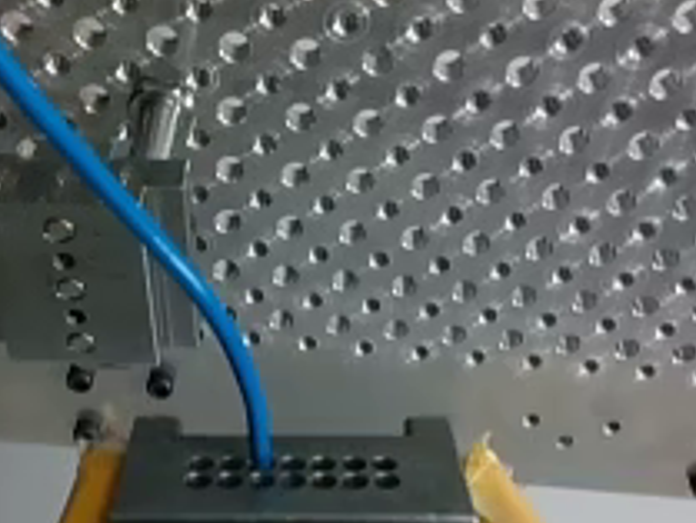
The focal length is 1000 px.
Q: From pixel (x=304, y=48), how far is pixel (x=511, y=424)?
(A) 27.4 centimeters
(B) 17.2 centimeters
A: B
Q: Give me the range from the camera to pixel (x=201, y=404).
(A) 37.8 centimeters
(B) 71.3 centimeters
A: A
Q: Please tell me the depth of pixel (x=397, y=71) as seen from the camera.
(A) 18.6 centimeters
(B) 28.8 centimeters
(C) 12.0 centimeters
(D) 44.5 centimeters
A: B
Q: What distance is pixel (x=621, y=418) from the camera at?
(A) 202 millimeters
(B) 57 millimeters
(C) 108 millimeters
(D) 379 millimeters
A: D
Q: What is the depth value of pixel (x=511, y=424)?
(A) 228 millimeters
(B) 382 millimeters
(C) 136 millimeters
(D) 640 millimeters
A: B
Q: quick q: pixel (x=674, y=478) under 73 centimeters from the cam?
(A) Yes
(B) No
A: A
